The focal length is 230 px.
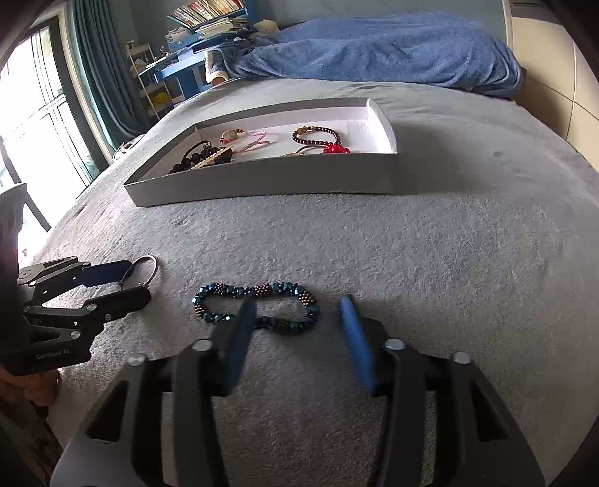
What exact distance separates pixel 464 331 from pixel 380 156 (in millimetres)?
127

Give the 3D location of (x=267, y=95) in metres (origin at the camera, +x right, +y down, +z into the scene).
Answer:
(-0.083, -0.425, 0.548)

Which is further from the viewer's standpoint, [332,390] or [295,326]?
[295,326]

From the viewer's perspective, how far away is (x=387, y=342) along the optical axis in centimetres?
7.4

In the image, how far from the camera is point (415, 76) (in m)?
0.586

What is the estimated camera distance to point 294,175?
17.7cm

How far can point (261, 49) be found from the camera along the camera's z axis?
0.747 meters

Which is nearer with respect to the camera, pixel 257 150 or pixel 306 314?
pixel 306 314

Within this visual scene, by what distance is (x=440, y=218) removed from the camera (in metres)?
0.149

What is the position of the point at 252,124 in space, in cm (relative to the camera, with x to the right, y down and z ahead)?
(-7.0, -19.1, 32.2)

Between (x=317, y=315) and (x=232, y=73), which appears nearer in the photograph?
(x=317, y=315)

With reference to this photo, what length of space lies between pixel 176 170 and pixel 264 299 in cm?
22.9

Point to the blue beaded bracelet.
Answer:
(258, 307)

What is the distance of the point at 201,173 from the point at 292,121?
0.633ft

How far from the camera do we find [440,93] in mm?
459

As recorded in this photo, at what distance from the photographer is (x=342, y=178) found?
0.171m

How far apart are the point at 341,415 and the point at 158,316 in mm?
127

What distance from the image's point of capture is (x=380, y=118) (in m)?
0.223
